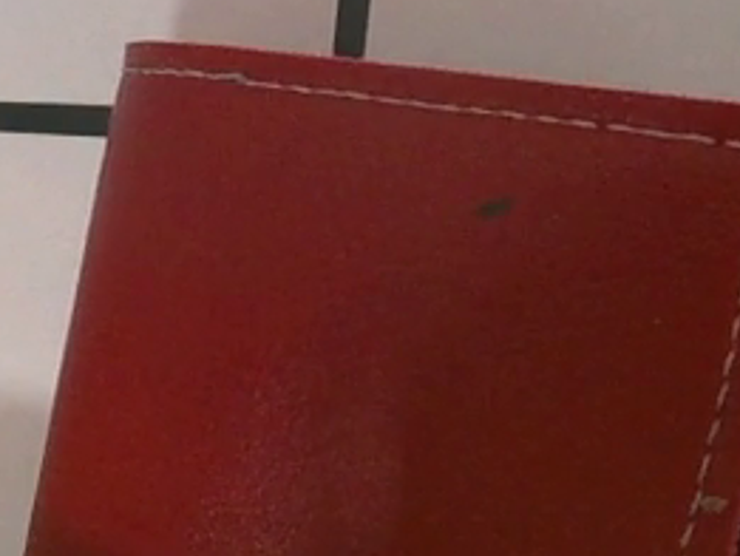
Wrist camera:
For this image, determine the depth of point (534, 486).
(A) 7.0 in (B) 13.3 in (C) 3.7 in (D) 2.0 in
C
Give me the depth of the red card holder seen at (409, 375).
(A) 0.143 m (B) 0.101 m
B
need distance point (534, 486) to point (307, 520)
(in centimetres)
2.2 cm
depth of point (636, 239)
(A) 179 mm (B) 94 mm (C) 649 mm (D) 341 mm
B
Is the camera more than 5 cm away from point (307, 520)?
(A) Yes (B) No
A
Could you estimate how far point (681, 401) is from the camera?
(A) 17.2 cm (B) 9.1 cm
B
